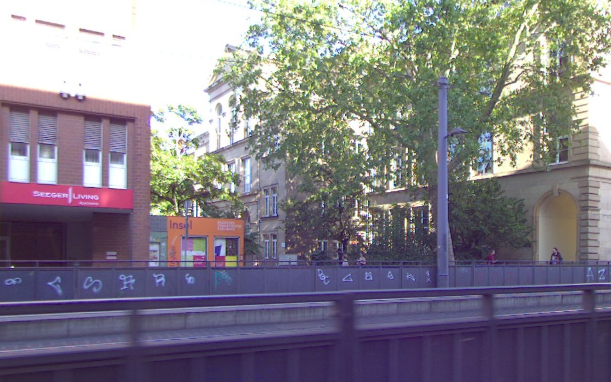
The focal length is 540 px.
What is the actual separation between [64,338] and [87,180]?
42.4 ft

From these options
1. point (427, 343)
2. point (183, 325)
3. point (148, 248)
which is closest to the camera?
point (427, 343)

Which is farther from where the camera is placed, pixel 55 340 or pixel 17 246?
pixel 17 246

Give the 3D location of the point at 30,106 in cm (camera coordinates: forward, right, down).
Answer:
(1987, -964, -279)

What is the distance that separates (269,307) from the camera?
36.0ft

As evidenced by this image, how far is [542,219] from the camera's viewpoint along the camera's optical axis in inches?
1259

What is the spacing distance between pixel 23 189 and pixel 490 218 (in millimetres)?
22224

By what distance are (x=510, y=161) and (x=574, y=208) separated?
530cm

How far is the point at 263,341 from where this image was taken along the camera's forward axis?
28.1 ft

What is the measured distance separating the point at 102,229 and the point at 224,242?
5607 mm

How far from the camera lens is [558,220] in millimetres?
32647

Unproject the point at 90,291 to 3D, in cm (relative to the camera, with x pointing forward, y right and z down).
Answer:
(1150, -454, 206)

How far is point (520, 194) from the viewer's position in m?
32.4

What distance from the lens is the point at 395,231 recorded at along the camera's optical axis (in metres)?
28.8

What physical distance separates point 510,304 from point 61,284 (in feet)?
36.5

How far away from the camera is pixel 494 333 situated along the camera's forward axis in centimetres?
923

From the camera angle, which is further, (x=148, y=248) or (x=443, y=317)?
(x=148, y=248)

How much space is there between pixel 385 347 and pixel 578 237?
2516 cm

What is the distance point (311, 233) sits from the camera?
139 ft

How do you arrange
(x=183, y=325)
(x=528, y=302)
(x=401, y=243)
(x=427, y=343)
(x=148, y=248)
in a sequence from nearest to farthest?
(x=427, y=343)
(x=183, y=325)
(x=528, y=302)
(x=148, y=248)
(x=401, y=243)

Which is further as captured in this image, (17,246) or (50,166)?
(17,246)

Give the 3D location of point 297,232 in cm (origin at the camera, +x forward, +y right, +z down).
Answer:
(4182, -55, 316)

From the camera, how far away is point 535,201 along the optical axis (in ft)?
103
